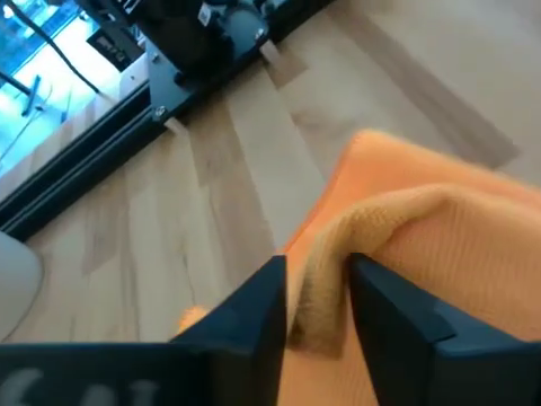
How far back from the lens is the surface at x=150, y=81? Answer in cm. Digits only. 37
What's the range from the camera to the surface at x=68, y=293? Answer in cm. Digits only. 31
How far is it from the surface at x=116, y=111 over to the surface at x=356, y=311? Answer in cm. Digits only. 38
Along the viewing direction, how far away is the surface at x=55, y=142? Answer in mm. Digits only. 488
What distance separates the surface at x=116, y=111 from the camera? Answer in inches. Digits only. 16
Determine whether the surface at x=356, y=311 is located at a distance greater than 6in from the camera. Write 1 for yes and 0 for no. 0
